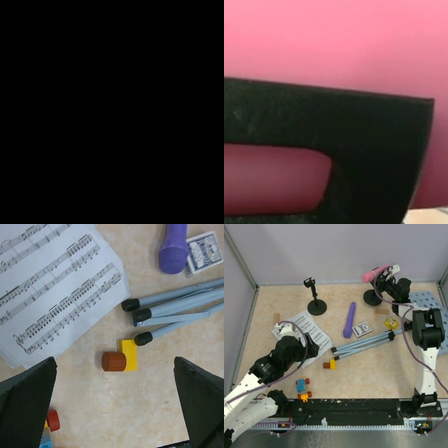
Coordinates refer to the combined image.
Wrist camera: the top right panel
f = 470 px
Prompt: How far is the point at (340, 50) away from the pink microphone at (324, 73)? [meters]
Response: 0.004

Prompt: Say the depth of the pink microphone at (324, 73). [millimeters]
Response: 61

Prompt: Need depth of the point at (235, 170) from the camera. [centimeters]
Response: 6.0

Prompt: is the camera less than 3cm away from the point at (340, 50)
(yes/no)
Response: No

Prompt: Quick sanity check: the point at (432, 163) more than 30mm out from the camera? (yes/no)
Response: Yes

